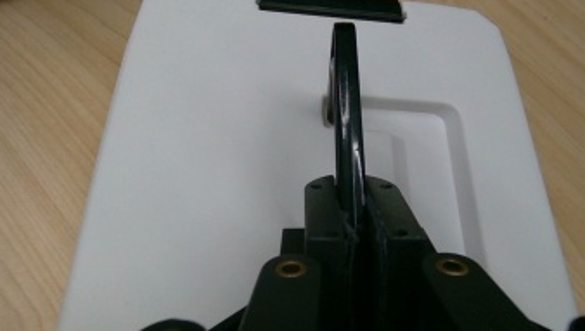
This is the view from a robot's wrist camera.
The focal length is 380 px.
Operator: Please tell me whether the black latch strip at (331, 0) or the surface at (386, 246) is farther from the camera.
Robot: I'd go with the black latch strip at (331, 0).
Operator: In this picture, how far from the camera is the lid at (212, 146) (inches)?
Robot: 6.3 in, roughly.
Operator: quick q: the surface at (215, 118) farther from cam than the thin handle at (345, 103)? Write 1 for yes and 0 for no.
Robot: 1
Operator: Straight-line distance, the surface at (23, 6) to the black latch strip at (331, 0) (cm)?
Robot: Around 17.4 cm.
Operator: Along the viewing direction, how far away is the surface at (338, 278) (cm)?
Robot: About 7.5 cm.
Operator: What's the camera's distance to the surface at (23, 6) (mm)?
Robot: Approximately 222 mm.
